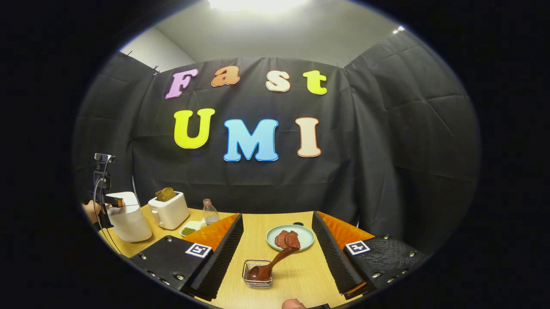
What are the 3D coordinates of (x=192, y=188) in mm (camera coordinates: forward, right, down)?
(782, -559, 243)

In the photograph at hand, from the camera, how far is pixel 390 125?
571mm

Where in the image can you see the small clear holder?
(257, 278)

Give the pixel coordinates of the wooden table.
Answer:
[296, 275]

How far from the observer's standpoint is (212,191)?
796mm

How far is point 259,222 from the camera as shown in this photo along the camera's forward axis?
2.011 ft

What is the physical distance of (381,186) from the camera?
0.580 m

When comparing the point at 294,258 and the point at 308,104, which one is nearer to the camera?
the point at 294,258

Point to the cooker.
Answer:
(127, 221)

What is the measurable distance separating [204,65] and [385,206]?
167.9 centimetres

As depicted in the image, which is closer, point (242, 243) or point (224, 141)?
point (242, 243)

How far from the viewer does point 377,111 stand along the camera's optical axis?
2.185 feet

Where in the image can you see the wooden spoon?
(268, 266)

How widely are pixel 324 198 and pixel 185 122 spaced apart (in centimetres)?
111.4

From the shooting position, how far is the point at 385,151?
1.959ft

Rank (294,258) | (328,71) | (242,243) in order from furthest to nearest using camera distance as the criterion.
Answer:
(328,71) → (242,243) → (294,258)

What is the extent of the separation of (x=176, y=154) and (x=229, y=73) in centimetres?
78.8

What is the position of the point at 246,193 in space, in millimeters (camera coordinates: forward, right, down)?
(815, -178, 260)

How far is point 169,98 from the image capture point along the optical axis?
0.742 meters

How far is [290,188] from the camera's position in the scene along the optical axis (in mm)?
840

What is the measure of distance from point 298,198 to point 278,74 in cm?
104.6

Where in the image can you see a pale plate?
(307,237)
